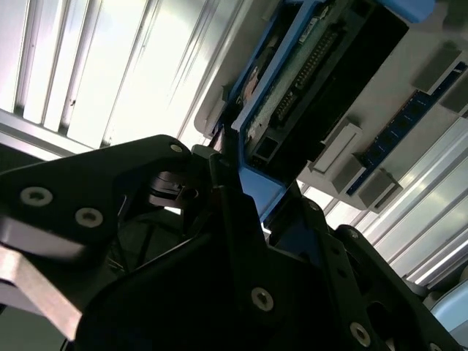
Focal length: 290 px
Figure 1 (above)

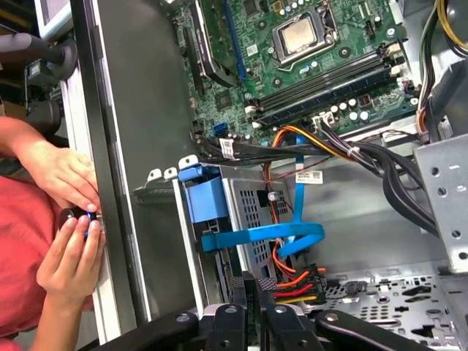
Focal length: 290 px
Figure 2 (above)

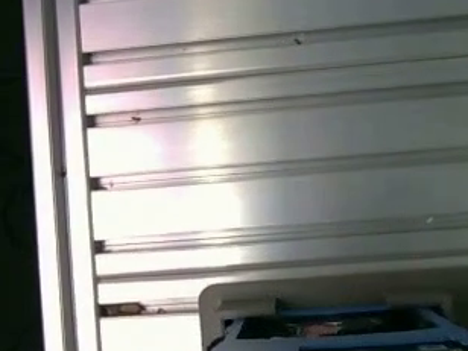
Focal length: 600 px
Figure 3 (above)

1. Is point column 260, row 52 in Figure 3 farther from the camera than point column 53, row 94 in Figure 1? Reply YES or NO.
YES.
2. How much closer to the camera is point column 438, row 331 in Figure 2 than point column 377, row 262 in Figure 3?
19.7 cm.
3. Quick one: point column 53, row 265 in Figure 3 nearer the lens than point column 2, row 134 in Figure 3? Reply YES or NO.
YES.
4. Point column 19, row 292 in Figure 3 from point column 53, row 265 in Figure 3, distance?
93.7 cm.
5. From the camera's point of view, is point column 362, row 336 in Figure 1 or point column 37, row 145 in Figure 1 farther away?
Point column 37, row 145 in Figure 1.
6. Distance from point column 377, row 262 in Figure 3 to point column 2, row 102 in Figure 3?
108.4 cm.
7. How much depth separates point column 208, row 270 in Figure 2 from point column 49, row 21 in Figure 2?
33.4 cm.
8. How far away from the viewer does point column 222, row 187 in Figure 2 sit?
21.3 cm.
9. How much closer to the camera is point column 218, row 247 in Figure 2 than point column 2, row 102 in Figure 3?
110.1 cm.
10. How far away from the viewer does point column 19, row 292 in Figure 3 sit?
123.8 cm.
